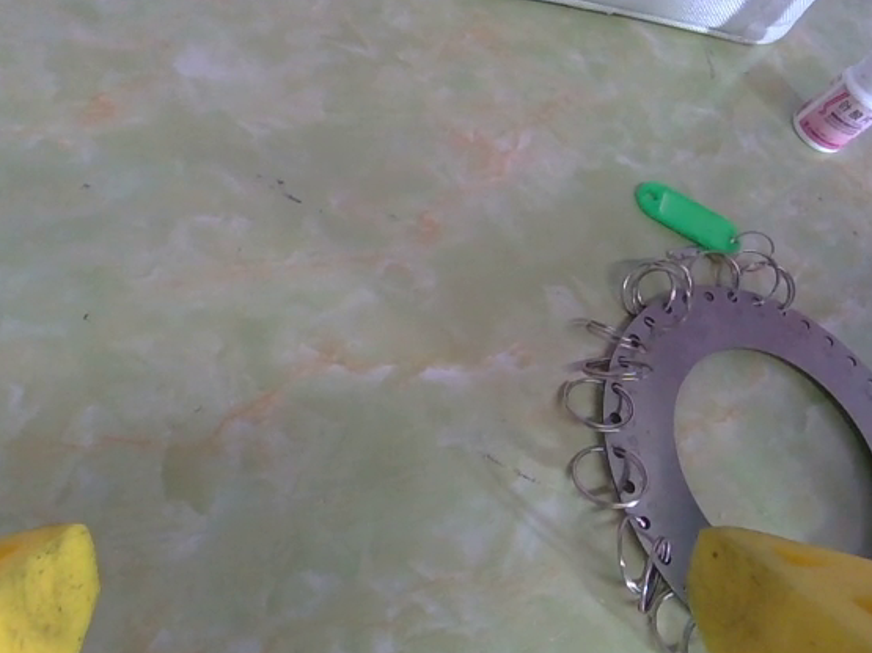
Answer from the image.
Should I tell a person facing the camera to turn to their right from the green key @ <659, 201> to find the small white bottle @ <847, 109>?
no

A hand sweeping in sideways from the left side of the frame would come level with which one first, the small white bottle @ <847, 109> or the green key @ <659, 201>?
the green key

